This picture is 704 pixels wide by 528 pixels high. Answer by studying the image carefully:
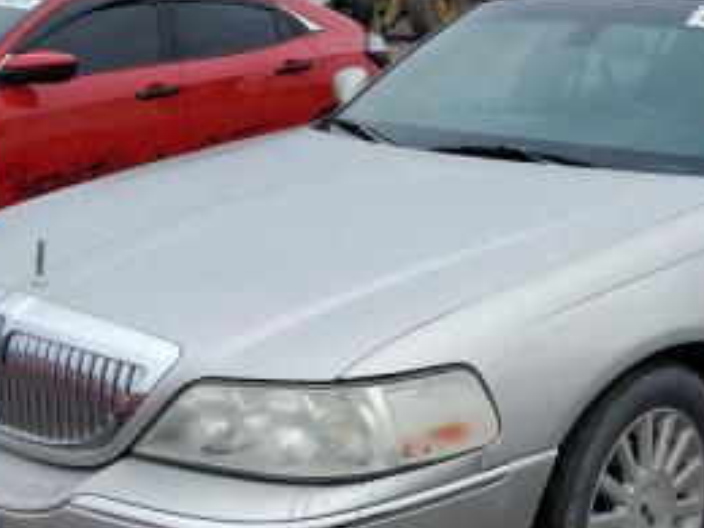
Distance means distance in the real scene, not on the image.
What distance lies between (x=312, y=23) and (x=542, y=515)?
5.52 meters

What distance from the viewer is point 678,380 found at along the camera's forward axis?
299 cm

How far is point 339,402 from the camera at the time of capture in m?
2.51

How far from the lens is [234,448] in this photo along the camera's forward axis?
2.54m

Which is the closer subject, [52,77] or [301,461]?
[301,461]

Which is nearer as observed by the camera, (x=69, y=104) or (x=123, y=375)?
(x=123, y=375)

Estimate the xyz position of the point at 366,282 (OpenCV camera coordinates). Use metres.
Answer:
(0.03, 0.04, 2.80)

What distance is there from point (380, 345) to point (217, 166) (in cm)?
147

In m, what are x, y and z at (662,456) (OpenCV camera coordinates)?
(0.70, 0.43, 3.01)

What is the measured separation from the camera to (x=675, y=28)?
12.8 ft

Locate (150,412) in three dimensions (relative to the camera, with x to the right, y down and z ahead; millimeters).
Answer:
(-376, 282, 2619)

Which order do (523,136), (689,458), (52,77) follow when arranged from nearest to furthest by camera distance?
(689,458) → (523,136) → (52,77)

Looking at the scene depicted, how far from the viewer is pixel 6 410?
2.91m

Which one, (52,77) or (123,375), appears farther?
(52,77)

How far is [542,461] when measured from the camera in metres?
2.70

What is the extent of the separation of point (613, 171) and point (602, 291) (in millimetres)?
687

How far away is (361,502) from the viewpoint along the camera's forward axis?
247 centimetres

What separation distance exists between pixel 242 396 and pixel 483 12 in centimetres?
235

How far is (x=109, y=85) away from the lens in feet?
22.3

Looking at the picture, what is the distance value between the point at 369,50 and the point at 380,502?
5742 mm

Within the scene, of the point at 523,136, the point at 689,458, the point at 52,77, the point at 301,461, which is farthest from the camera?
the point at 52,77

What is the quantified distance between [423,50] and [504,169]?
111 cm

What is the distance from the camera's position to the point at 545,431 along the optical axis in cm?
269
